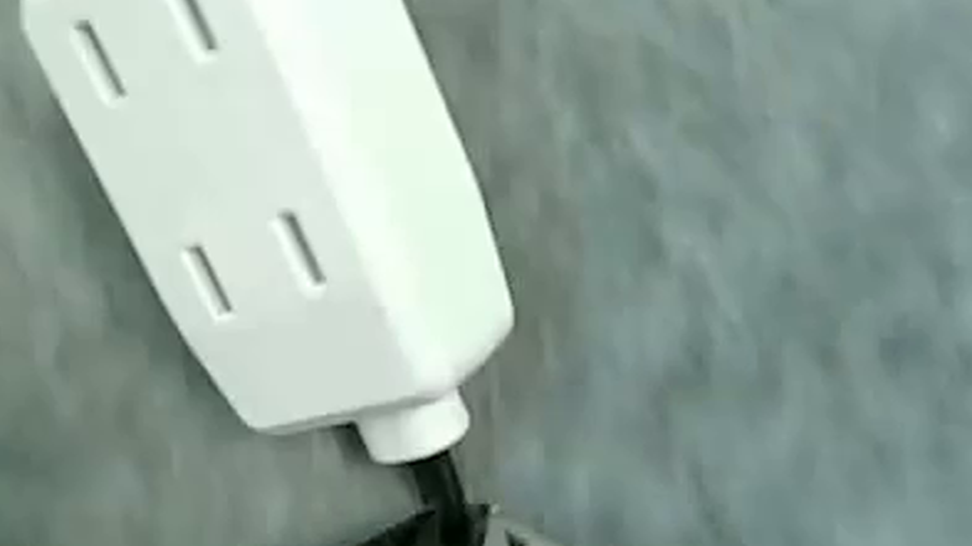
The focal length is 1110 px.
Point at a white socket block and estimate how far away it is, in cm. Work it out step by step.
Pixel: (270, 137)
Opposite edges: (137, 252), (443, 106)
Size in pixels = √((443 - 137)² + (252 - 106)²) = 339 px
True size ≈ 3.8 cm
Distance = focal length · true size / size in pixels = 1110 · 3.8 / 339 = 12.4 cm
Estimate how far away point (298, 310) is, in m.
0.122
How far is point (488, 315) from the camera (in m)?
0.124
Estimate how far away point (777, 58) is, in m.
0.120
